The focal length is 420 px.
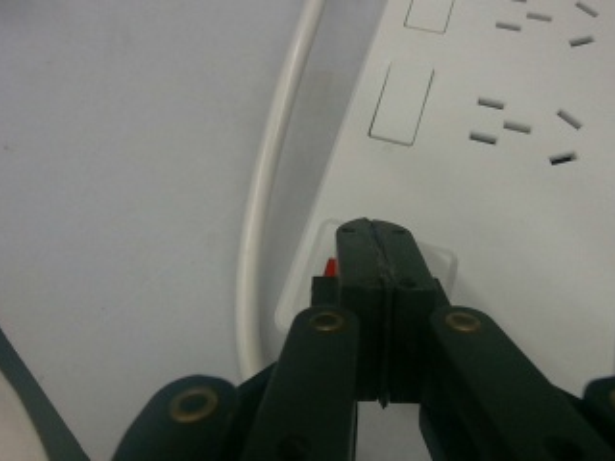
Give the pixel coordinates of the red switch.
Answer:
[331, 266]

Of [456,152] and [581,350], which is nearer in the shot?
[581,350]

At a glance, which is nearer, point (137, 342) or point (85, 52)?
point (137, 342)

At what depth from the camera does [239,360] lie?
124mm

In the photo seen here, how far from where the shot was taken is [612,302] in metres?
0.100

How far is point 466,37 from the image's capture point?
13.1 centimetres

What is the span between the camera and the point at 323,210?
117 millimetres

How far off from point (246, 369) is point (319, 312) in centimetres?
5.9

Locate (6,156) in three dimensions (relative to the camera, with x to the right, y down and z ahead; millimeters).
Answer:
(-116, -29, 168)

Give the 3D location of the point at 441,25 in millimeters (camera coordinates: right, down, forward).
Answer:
(44, -67, 133)

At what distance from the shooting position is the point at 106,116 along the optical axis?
169 mm

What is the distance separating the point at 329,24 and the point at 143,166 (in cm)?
9.4

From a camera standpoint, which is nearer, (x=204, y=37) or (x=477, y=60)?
(x=477, y=60)

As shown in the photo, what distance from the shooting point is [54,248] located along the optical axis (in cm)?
15.2

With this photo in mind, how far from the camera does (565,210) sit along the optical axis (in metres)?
0.109

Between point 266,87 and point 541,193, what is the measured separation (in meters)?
0.107

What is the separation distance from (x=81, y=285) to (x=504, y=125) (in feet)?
0.478

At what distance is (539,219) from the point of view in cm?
10.9
